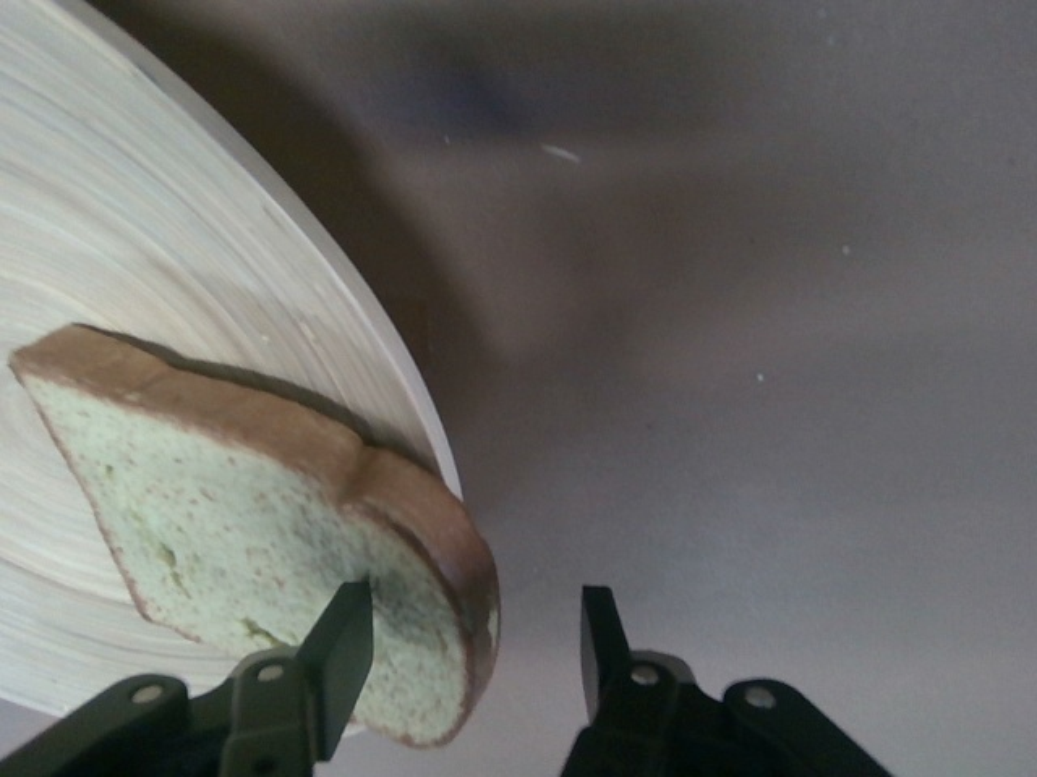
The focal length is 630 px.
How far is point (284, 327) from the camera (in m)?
0.152
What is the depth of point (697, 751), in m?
0.103
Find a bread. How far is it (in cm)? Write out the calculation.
Location: (238, 502)
Edge pixels: (48, 425), (496, 644)
Span in the image = √((496 − 48)² + (644 − 425)²) = 499 px
True span ≈ 13.1 cm
Depth = focal length × true span / span in the image = 630 × 13.1 / 499 = 16.5 cm
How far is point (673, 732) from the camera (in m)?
0.101
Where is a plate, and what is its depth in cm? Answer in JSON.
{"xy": [149, 227], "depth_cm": 14.8}
